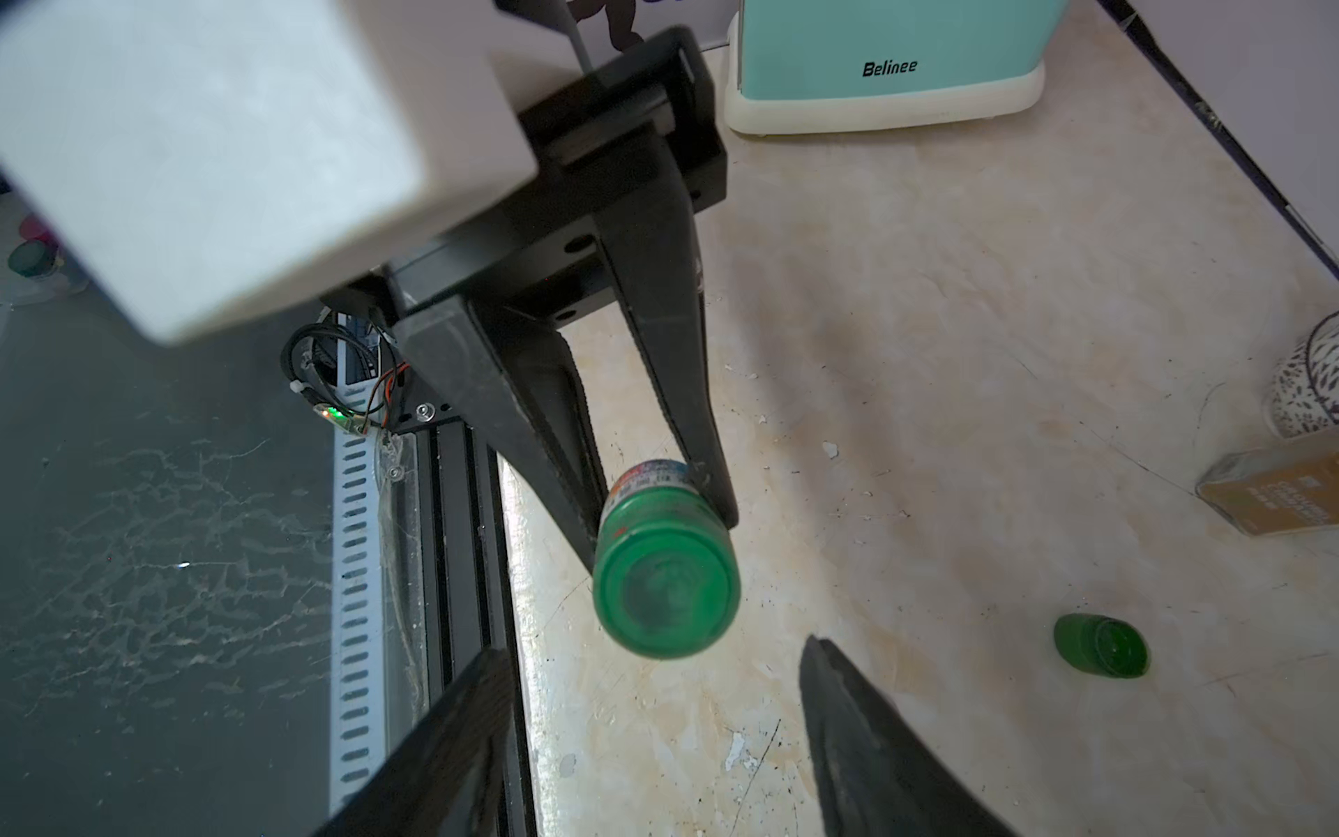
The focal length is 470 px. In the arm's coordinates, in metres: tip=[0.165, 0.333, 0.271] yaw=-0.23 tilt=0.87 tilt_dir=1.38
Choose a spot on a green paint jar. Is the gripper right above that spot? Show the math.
Green paint jar: pixel (667, 570)
Where the gripper would land: (657, 666)
Gap right in the picture ~ 0.002 m
Gap up in the picture ~ 0.018 m
Picture right, in the arm's axes = (cos(yaw), sin(yaw)) = (cos(-0.23), sin(-0.23)) = (0.974, -0.228)
Picture up, in the arm's axes = (-sin(yaw), cos(yaw)) = (0.228, 0.974)
Move = gap right * picture right + gap up * picture up = 0.002 * (0.974, -0.228) + 0.018 * (0.228, 0.974) = (0.006, 0.017) m
Goal = tip + move = (0.165, 0.333) + (0.006, 0.017) = (0.171, 0.350) m
Distance to move = sqrt(0.006**2 + 0.017**2) = 0.018 m
Lined up (within 0.02 m)? 0.018 < 0.02, so yes
